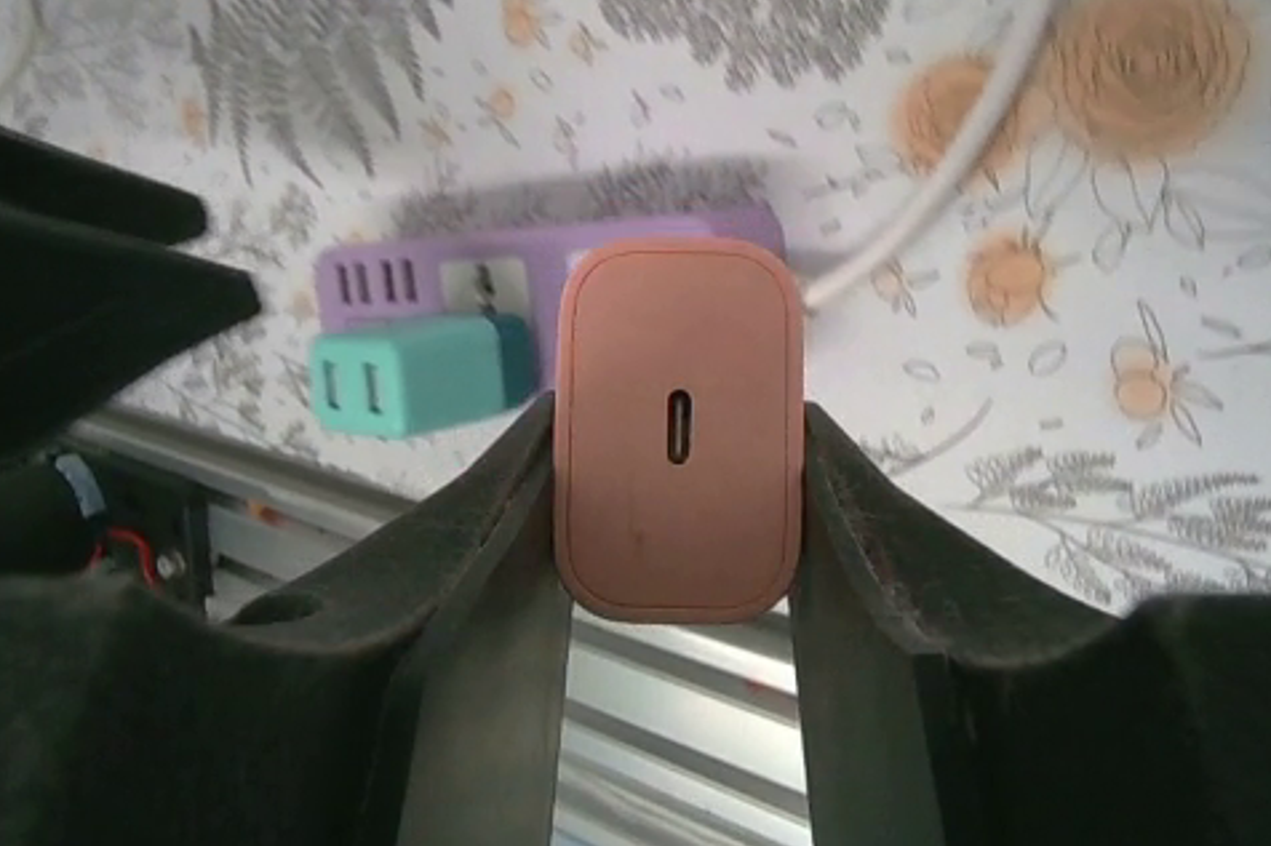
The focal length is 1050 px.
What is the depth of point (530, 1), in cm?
31.3
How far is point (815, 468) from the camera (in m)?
0.116
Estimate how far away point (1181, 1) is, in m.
0.215
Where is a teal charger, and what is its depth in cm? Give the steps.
Location: (407, 377)
Opposite edges: (313, 395), (534, 354)
Size in pixels = √((534 - 313)² + (395 - 354)²) = 225 px
Actual size ≈ 5.8 cm
Depth = focal length × actual size / size in pixels = 1050 × 5.8 / 225 = 27.1 cm
